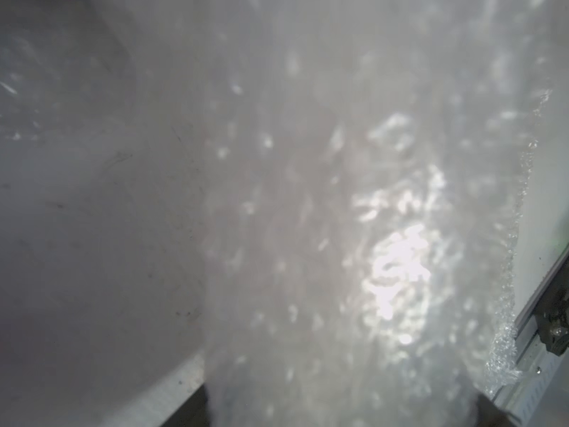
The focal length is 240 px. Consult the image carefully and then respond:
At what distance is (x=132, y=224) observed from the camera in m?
0.10

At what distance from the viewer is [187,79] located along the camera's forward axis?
0.11m

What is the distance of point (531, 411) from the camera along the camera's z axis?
24.3 cm

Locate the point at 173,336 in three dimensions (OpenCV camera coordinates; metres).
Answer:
(-0.048, 0.051, 0.112)

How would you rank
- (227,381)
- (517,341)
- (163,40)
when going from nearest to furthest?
(227,381) → (163,40) → (517,341)

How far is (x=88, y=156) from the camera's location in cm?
9.8

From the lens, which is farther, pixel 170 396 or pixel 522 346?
pixel 522 346

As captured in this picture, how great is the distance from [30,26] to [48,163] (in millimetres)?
40

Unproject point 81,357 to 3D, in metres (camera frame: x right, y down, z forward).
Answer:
(-0.077, 0.052, 0.102)

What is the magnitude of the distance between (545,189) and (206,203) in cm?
35.6

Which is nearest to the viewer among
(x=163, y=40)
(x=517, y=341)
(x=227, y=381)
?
(x=227, y=381)

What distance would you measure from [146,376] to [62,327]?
36 millimetres

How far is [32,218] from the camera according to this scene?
0.309 ft

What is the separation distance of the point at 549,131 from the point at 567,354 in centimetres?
29.8

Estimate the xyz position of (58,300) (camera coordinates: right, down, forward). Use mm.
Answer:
(-82, 30, 98)

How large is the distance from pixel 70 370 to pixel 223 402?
0.06 m

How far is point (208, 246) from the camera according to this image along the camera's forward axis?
0.12m

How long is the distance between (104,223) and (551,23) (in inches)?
15.99

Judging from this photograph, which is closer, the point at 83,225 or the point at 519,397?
the point at 83,225

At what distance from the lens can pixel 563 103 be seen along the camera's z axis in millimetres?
237

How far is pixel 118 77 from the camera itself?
0.323ft

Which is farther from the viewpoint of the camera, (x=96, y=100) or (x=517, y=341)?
(x=517, y=341)

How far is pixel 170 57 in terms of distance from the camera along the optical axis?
0.346 feet
